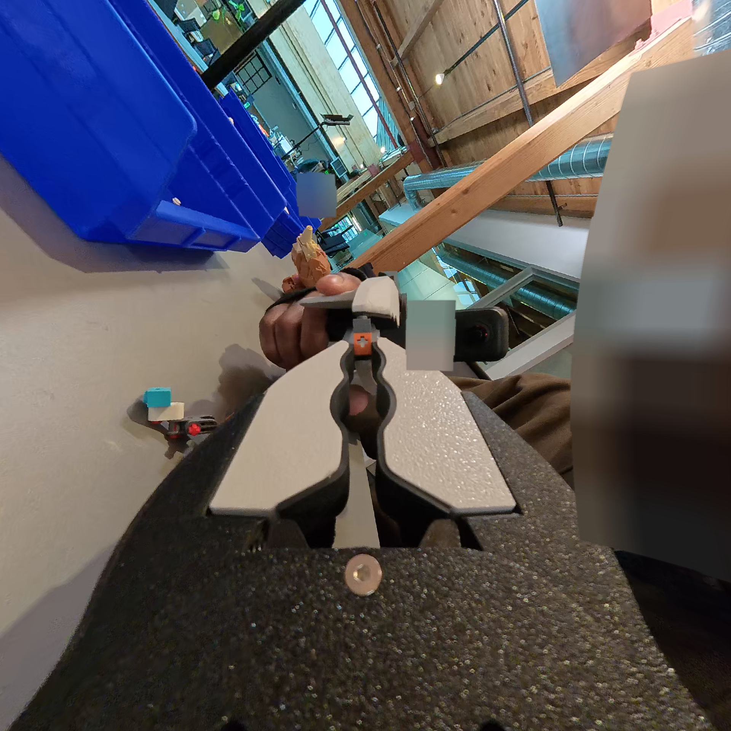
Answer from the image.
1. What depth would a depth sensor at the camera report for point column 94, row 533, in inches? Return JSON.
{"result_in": 4.4}
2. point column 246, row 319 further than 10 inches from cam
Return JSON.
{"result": true}
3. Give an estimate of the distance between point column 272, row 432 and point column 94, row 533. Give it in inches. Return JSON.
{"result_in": 3.6}
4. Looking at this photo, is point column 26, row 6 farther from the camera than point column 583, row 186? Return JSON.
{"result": false}
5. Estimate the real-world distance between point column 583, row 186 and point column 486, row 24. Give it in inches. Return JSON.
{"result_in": 75.2}
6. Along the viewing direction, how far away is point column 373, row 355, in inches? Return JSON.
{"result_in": 4.8}
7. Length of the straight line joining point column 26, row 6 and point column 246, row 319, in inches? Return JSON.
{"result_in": 8.9}
